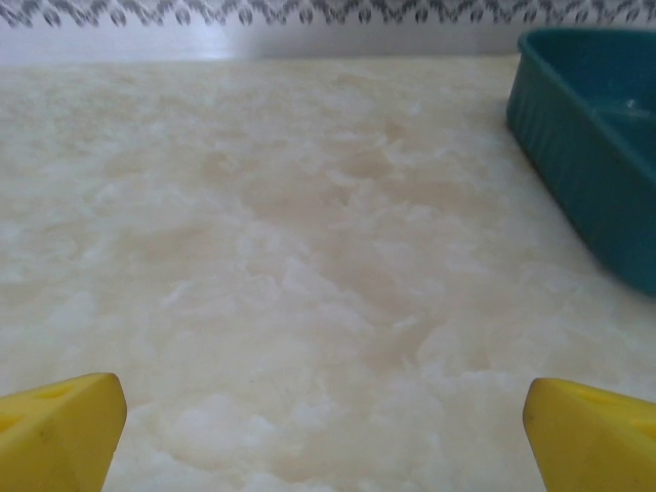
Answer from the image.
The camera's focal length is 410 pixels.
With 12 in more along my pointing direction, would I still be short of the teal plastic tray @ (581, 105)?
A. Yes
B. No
B.

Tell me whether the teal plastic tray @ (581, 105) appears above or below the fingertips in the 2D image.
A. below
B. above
B.

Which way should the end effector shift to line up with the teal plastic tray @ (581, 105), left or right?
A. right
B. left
A.

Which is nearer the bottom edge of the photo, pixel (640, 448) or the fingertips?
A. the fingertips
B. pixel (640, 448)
B.

